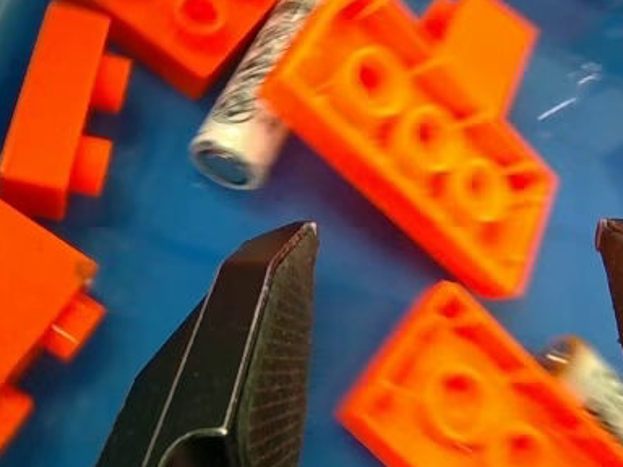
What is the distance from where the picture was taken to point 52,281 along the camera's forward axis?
0.306ft

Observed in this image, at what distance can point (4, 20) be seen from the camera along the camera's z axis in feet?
0.379

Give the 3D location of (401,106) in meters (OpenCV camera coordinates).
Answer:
(0.017, -0.024, 0.120)

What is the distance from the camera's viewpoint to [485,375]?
11.7cm

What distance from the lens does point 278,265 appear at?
0.291 ft

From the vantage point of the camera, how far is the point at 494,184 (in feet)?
0.414

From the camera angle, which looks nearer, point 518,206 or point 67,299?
point 67,299

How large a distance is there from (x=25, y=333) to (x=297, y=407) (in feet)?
0.126

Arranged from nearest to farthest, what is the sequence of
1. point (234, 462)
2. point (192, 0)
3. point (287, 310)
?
point (234, 462), point (287, 310), point (192, 0)

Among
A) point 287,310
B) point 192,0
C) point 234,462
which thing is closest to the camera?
point 234,462

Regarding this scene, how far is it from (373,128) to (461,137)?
21 millimetres

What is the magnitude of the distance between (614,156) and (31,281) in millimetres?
146

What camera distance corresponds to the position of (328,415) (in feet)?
0.383

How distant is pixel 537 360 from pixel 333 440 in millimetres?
45

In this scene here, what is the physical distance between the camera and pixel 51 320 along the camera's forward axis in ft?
0.300

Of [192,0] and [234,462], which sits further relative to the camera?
[192,0]

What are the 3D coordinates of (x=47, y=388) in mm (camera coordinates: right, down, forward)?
(-40, 24, 102)

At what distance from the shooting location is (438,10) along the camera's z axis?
150mm

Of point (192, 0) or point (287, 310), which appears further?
point (192, 0)

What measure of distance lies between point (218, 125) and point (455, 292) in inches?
2.09

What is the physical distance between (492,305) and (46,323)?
0.087m

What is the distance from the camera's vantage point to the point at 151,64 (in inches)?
4.88

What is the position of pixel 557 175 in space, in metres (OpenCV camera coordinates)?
(0.062, -0.015, 0.157)
